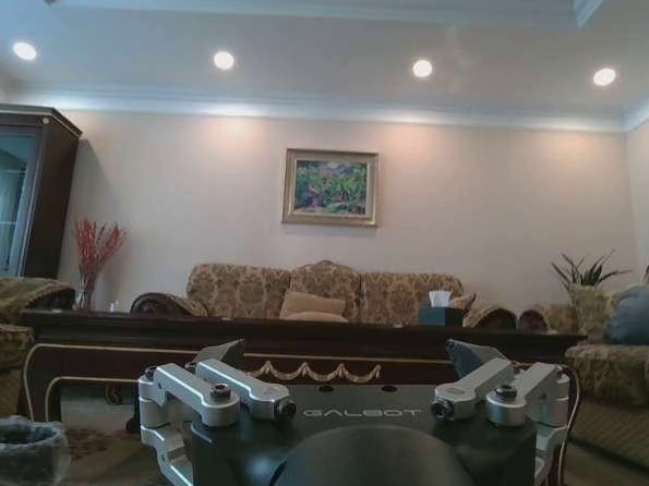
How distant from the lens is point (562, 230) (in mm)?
3577

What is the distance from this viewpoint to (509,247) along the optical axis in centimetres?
353.8

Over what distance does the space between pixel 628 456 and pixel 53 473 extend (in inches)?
74.16

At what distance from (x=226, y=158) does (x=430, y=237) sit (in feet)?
6.091

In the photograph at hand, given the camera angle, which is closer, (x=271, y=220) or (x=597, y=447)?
(x=597, y=447)

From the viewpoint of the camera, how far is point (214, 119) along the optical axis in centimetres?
376.7

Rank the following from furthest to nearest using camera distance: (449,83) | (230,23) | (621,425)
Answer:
(449,83) → (230,23) → (621,425)

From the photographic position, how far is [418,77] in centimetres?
347.6

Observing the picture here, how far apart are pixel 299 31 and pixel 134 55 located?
1.343 metres

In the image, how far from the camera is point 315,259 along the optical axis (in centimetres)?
350.9

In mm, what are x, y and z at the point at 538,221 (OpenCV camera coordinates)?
(1809, -179, 3592)

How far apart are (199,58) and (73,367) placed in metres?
2.769

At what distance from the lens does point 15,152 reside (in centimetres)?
325.0

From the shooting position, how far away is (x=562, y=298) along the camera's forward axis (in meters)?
3.404

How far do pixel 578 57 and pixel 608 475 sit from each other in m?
2.877

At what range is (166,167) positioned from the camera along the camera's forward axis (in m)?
3.666

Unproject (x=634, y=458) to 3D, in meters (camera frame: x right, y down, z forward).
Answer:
(1.160, 0.807, 1.564)

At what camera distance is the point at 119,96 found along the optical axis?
149.14 inches

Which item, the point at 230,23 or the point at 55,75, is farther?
the point at 55,75

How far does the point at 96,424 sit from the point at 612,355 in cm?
227.3

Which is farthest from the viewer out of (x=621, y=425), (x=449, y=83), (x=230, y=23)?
(x=449, y=83)

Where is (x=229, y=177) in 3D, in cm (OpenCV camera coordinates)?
(-80.7, -56.1, 365.3)

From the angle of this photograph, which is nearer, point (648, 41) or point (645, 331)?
point (645, 331)
